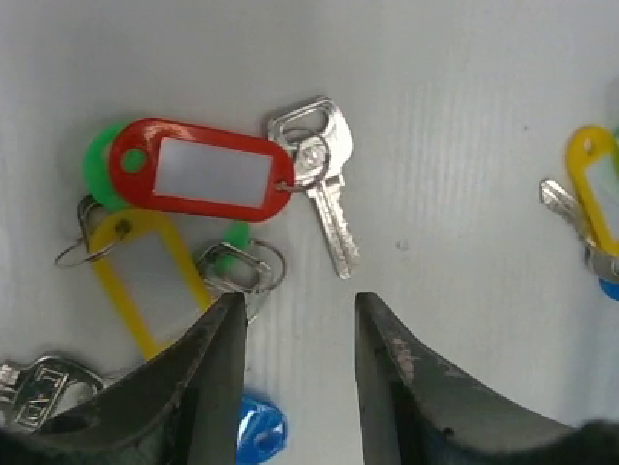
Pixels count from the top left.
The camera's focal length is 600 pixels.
Query: If a vertical crop line were drawn between the red tag at (169, 166) and the silver key at (26, 393), which side, right or left, should you keep to retain the red tag at (169, 166)?
Result: right
Query: Is a rightward move in the image the correct choice for getting from the silver key at (26, 393) to the red tag at (169, 166)?
Result: yes
Query: With y measured upward from the image's bottom edge, is the y of the red tag at (169, 166) less than the y of the silver key at (26, 393)?
Result: no
